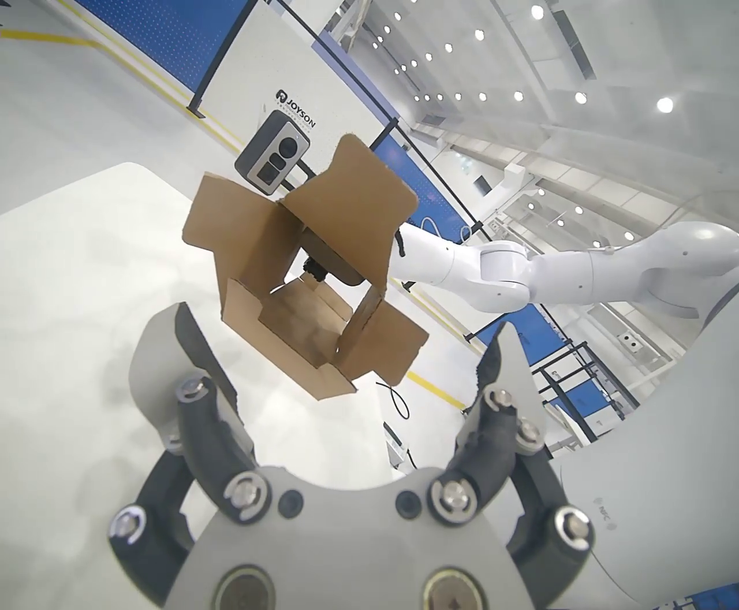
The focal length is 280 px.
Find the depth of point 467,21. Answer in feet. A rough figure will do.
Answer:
13
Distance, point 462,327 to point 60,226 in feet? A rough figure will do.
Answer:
15
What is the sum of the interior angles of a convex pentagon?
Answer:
540 degrees
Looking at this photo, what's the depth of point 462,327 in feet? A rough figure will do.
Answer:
14
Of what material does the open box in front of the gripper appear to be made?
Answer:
It appears to be made of brown corrugated cardboard.
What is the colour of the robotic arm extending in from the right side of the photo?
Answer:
White
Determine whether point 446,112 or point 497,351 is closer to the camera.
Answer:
point 497,351
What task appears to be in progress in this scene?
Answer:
Robotic arms appear to be handling or setting up an open box.
